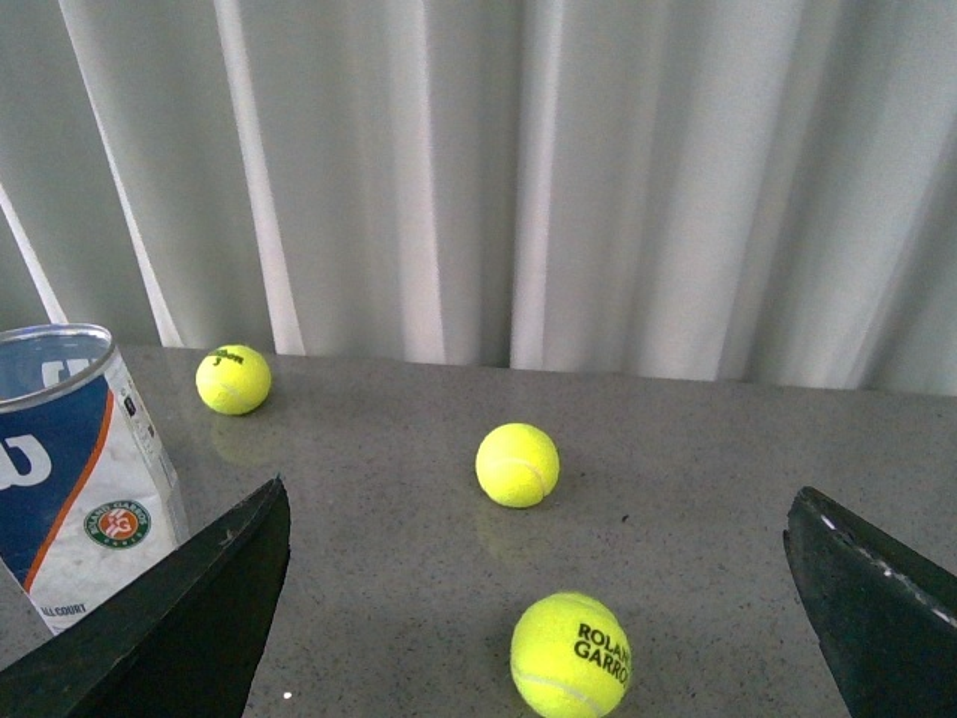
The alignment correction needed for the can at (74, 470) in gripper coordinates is 18.7 centimetres left and 10.0 centimetres down.
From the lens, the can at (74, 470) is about 26.0 centimetres away.
